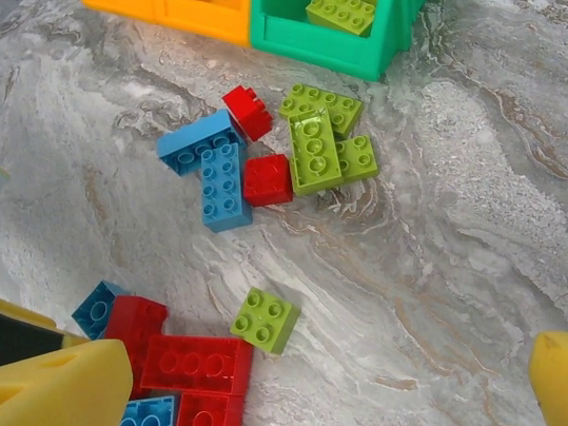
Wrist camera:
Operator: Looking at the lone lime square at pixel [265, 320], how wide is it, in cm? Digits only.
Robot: 3.5
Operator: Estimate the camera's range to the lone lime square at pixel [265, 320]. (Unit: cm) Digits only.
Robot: 25.7
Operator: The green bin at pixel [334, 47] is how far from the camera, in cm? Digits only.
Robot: 31.2
